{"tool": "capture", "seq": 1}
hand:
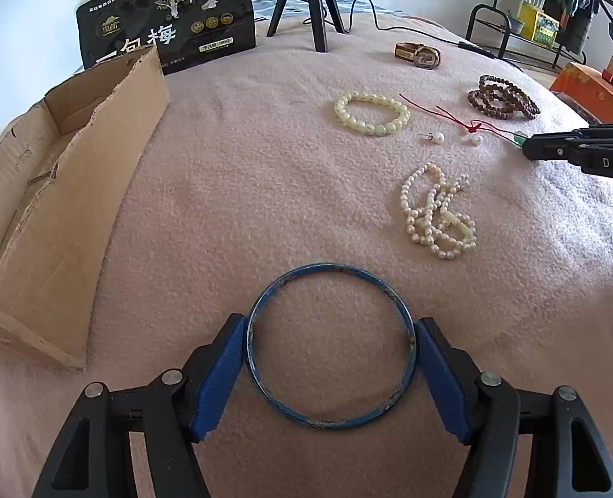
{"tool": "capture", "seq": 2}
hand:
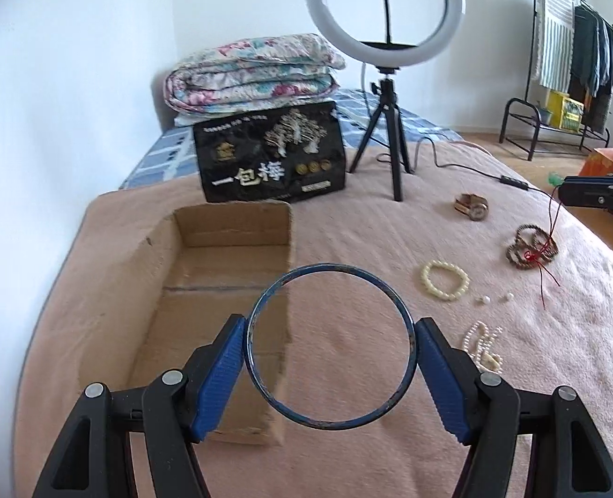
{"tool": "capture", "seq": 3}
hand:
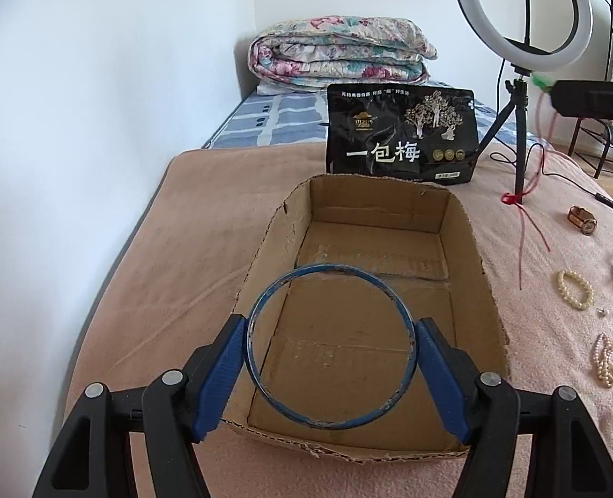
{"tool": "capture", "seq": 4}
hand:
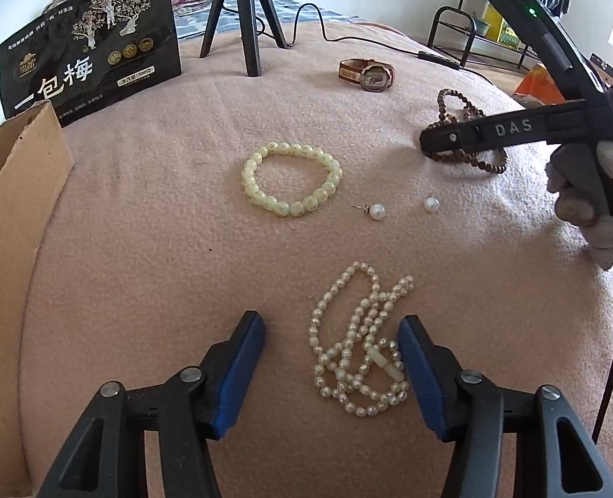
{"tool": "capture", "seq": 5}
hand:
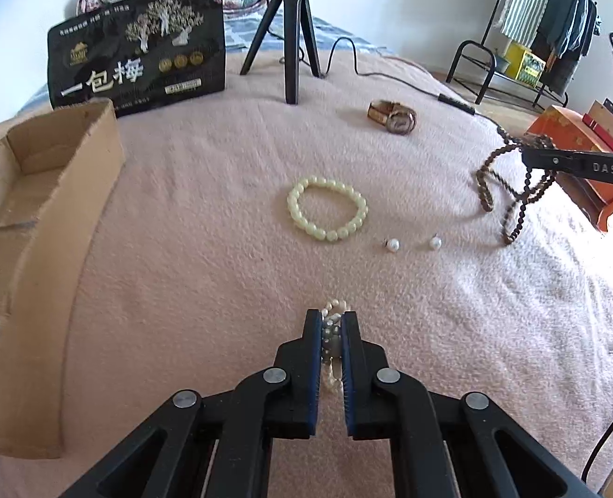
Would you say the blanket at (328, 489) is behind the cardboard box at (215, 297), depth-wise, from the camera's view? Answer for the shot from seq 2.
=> no
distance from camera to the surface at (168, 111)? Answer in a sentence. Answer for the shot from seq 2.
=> In camera coordinates, the surface at (168, 111) has a depth of 108.3 cm.
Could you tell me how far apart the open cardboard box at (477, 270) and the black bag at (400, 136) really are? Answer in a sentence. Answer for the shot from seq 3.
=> Going straight from the open cardboard box at (477, 270) to the black bag at (400, 136) covers 24.6 cm.
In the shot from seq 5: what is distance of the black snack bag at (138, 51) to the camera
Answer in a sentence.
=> The scene depth at the black snack bag at (138, 51) is 24.1 cm.
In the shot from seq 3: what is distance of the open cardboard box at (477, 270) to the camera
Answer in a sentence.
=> The open cardboard box at (477, 270) appears at a camera distance of 20.1 cm.
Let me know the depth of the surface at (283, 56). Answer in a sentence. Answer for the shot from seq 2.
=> The camera is separated from the surface at (283, 56) by 93.2 cm.
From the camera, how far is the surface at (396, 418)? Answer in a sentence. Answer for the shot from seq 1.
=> The surface at (396, 418) sits 9.2 cm from the camera.
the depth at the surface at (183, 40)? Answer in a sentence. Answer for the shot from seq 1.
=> Seen from the camera, the surface at (183, 40) lies at a depth of 27.5 cm.
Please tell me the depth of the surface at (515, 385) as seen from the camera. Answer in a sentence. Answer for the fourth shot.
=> The camera is separated from the surface at (515, 385) by 9.9 cm.
